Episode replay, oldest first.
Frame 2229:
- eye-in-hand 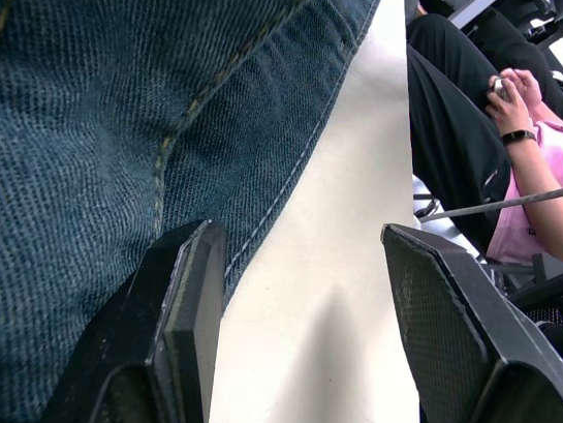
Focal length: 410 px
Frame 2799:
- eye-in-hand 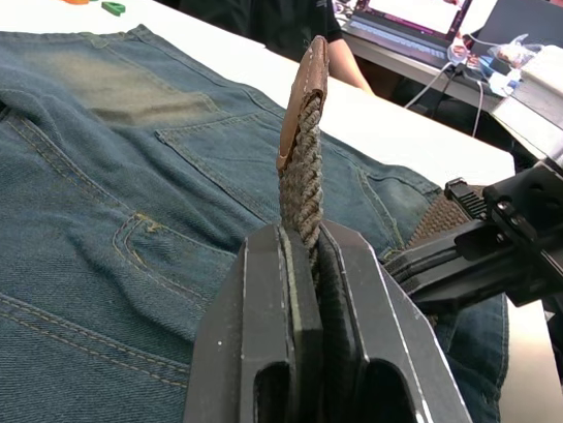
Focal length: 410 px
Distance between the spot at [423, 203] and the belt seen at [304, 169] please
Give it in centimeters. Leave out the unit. 29.4
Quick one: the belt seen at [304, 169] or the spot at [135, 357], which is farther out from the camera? spot at [135, 357]
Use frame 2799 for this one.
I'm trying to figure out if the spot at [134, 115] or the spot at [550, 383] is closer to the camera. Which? spot at [550, 383]
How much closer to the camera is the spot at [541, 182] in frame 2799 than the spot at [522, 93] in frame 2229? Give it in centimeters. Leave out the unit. 76.1
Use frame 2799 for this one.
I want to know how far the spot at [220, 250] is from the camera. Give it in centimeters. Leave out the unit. 24.0
